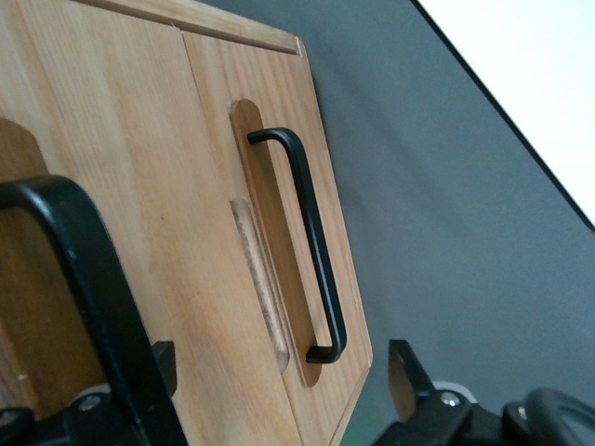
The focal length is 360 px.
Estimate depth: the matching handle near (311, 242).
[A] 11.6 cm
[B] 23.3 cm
B
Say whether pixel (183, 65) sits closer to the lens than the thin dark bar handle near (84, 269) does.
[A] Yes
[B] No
B
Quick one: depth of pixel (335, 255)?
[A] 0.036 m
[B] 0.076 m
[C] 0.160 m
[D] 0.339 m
D
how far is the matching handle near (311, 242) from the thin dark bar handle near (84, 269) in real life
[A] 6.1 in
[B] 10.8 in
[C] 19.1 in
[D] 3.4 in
A
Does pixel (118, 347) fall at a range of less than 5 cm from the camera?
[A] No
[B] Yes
A
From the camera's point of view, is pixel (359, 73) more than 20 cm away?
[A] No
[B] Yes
B
